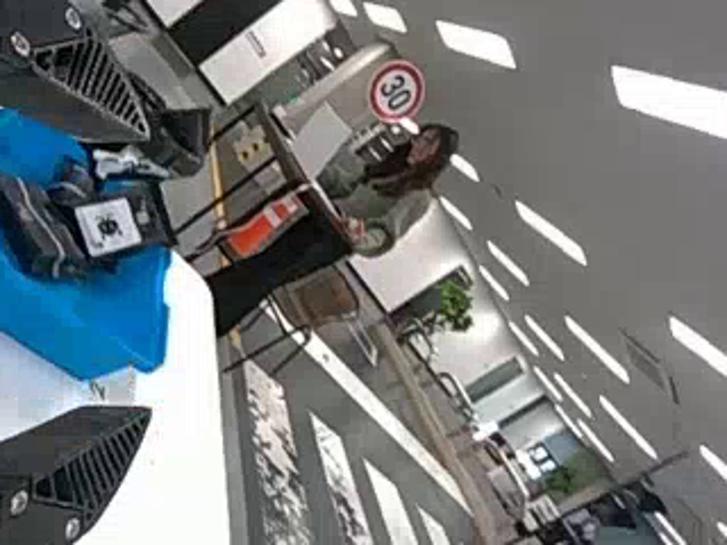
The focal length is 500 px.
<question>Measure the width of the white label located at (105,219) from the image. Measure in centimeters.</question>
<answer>The white label located at (105,219): about 6 cm.</answer>
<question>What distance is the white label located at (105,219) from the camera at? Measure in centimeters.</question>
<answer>The camera is 55 cm from the white label located at (105,219).</answer>
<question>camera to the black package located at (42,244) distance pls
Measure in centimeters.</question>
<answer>About 47 cm.</answer>
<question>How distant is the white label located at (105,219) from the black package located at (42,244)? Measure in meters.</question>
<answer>Estimated: 0.09 m.</answer>
